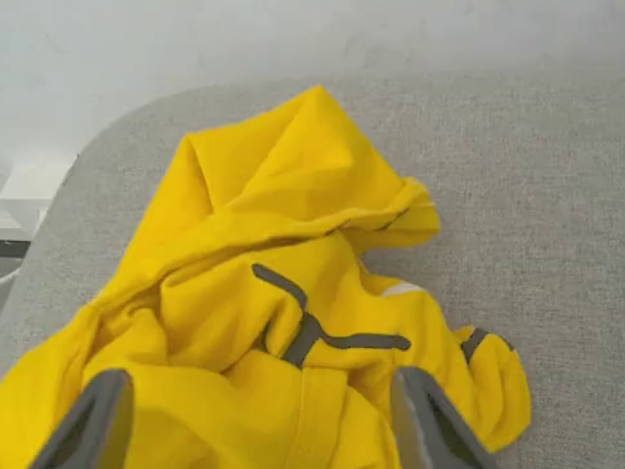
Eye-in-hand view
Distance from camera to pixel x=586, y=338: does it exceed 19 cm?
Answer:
Yes.
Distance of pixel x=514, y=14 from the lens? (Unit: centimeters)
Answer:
45.0
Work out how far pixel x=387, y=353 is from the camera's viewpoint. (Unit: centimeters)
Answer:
18.1
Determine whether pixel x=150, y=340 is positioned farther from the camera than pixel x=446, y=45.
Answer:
No.
